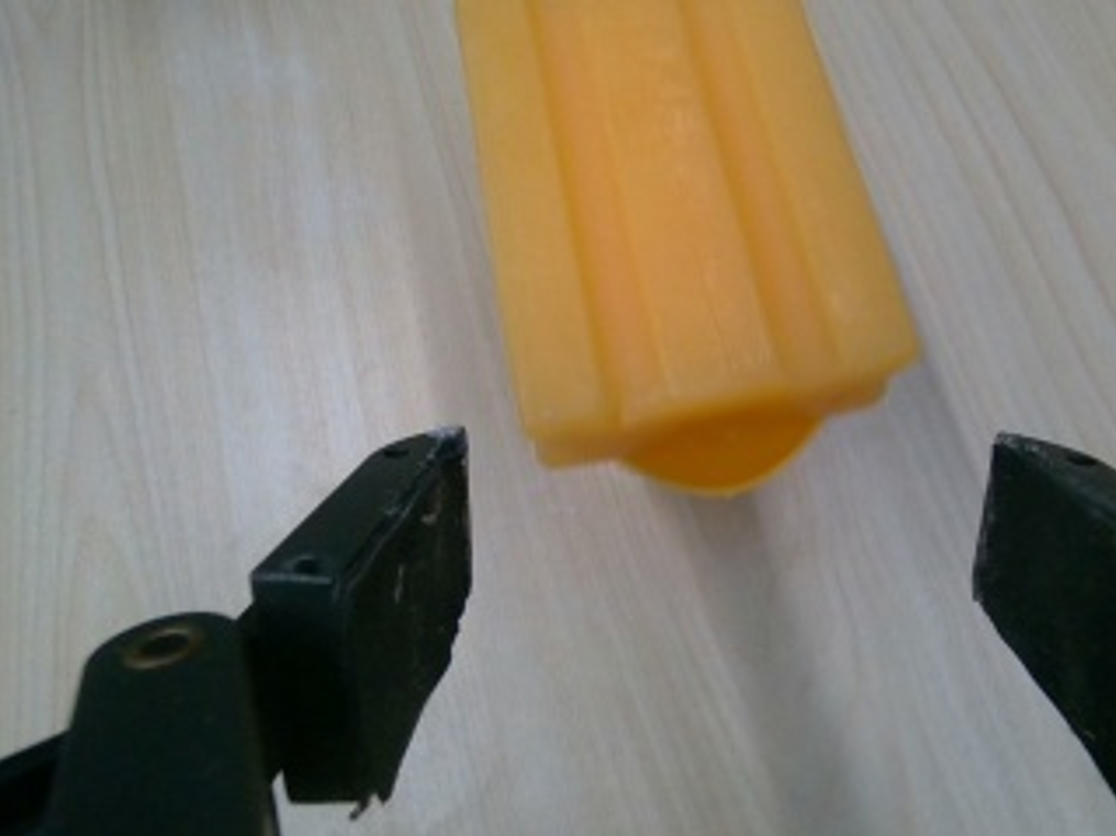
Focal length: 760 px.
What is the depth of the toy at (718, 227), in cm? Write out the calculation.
True size ~ 7.1 cm
Opposite edges: (495, 262), (872, 204)
Size in pixels = sqrt((872 - 495)**2 + (262 - 204)**2) = 381 px
Distance from the camera = focal length * true size / size in pixels = 760 * 7.1 / 381 = 14.2 cm
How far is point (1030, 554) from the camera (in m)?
0.088
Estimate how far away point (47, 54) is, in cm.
26.4
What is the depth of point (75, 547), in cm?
21.0
